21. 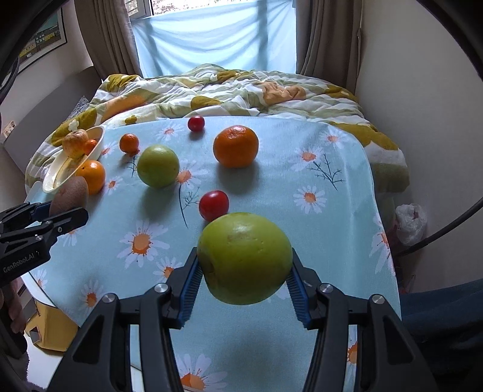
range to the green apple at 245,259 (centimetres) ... 7.9
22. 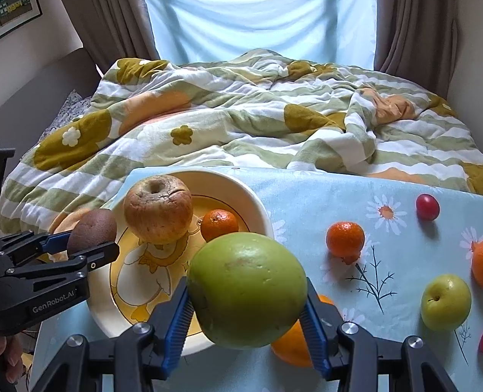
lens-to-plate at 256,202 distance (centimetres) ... 22.2
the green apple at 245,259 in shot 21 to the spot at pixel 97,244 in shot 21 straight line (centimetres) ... 22.2
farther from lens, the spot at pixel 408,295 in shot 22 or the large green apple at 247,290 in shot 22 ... spot at pixel 408,295 in shot 22
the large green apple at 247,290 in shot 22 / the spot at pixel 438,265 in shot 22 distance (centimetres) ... 24.2
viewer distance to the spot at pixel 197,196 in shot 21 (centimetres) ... 21.9
